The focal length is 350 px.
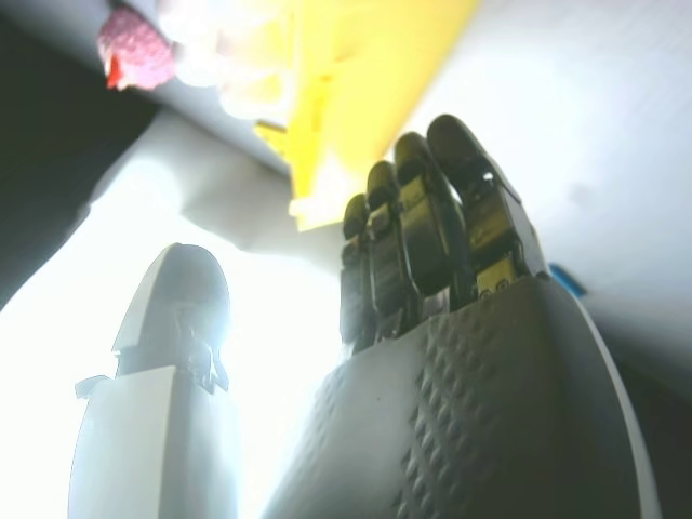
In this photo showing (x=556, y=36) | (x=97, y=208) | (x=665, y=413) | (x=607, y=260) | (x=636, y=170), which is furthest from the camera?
(x=97, y=208)

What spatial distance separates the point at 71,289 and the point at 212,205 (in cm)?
17.4

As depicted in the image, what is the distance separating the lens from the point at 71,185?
428mm

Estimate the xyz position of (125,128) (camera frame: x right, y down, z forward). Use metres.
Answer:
(-0.322, -0.189, 0.465)

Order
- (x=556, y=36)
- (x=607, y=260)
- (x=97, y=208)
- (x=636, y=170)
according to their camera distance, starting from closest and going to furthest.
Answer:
1. (x=556, y=36)
2. (x=636, y=170)
3. (x=607, y=260)
4. (x=97, y=208)

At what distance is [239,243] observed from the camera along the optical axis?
1.376 ft

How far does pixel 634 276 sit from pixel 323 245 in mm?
298

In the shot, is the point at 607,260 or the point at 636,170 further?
the point at 607,260

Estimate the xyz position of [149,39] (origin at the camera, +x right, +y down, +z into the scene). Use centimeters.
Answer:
(-19.4, -20.6, 30.9)

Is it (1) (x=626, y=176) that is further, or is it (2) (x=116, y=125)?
(2) (x=116, y=125)

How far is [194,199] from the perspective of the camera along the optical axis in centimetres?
43.1

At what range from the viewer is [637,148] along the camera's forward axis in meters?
0.164

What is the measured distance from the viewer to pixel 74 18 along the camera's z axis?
382 millimetres

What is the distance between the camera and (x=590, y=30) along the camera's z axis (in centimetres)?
13.4

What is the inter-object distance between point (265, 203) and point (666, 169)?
383 millimetres

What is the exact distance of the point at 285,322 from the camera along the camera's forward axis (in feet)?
1.301

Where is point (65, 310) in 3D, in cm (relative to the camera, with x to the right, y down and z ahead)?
(-32.2, 4.4, 37.0)

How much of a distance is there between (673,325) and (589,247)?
0.098m

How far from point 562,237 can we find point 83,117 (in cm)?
59.7

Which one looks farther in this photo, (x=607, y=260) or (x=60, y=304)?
(x=60, y=304)

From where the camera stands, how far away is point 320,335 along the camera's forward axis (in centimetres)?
39.4

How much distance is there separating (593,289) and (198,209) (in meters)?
0.422

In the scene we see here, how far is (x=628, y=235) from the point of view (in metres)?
0.211
